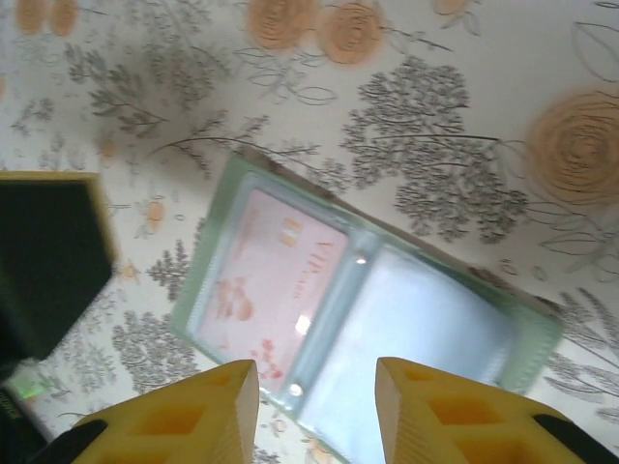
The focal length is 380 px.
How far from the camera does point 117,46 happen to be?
23.4 centimetres

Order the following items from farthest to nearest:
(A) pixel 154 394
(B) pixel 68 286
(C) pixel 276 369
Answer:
(C) pixel 276 369 > (B) pixel 68 286 > (A) pixel 154 394

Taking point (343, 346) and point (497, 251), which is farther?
point (343, 346)

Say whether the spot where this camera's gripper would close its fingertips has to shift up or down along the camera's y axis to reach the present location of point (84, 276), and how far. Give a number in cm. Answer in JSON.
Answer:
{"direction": "up", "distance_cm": 2.0}

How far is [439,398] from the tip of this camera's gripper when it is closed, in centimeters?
3.2

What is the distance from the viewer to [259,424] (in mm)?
195

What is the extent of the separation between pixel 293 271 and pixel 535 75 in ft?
0.406

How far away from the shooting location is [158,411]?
0.070 meters

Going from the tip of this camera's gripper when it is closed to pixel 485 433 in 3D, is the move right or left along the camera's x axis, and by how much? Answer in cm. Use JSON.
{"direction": "right", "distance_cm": 2.6}

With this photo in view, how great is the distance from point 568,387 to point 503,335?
27 mm

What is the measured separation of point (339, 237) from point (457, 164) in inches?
2.22

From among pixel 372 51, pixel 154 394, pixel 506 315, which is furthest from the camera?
pixel 372 51

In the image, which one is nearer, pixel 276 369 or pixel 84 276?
pixel 84 276

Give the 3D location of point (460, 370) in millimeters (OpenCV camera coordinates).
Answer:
(60, 56, 150)

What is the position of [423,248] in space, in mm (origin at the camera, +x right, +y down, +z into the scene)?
(46, 7, 157)

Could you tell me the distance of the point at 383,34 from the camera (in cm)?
16.1

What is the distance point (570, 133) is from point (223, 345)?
180 millimetres

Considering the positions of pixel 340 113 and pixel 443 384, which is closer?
pixel 443 384

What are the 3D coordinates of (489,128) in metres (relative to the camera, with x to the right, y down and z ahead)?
(0.068, -0.040, 0.144)

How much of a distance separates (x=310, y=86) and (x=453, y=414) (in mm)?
150

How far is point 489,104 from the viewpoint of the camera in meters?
0.144

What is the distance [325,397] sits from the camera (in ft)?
0.579

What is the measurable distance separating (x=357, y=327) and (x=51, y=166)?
0.245 m

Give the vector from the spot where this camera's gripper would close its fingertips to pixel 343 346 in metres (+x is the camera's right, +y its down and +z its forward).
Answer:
(0.013, 0.016, 0.077)

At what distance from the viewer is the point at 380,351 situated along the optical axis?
16.1 cm

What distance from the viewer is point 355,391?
16.7 centimetres

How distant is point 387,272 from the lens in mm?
161
